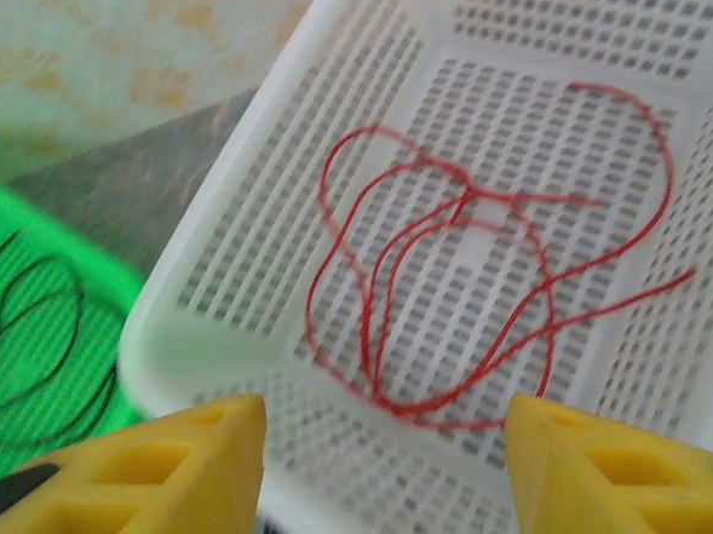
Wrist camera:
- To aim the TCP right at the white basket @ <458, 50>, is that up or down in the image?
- Up, as the camera sees it.
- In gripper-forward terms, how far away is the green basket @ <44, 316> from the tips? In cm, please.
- Approximately 25.9 cm.
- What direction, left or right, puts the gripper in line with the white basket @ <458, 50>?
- Right, no doubt.
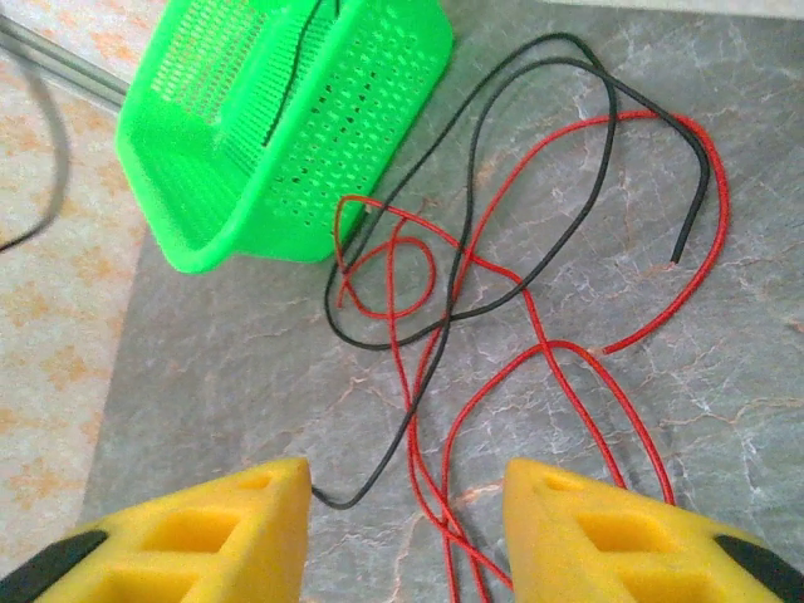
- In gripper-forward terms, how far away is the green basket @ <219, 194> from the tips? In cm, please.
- Approximately 37.5 cm.
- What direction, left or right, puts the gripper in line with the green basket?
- Left, no doubt.
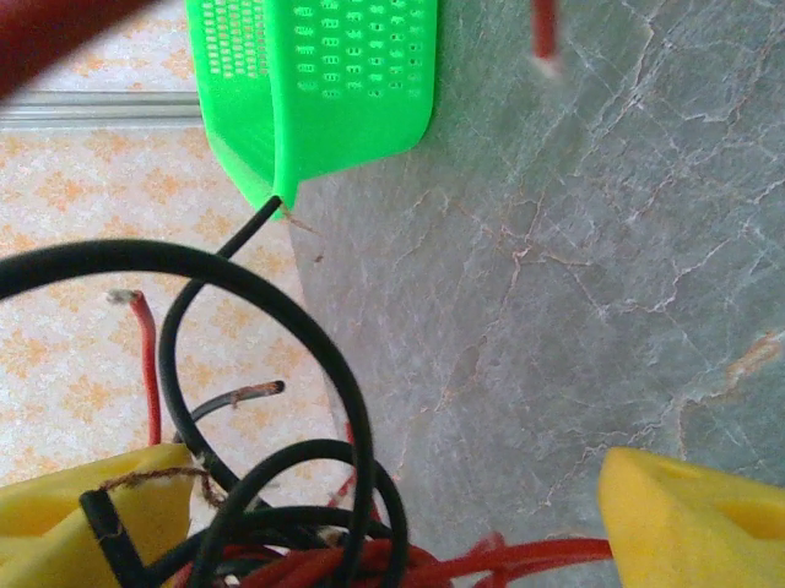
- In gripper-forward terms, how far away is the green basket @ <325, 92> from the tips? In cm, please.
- Approximately 16.5 cm.
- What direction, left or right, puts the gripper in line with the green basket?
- Left, no doubt.
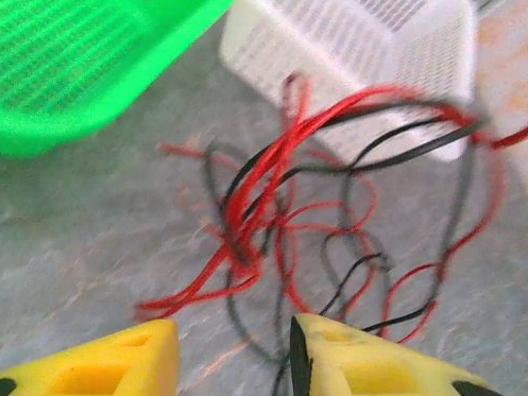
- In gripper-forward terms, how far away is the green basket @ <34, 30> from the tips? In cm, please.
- Approximately 27.9 cm.
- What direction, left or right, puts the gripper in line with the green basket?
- Left, no doubt.
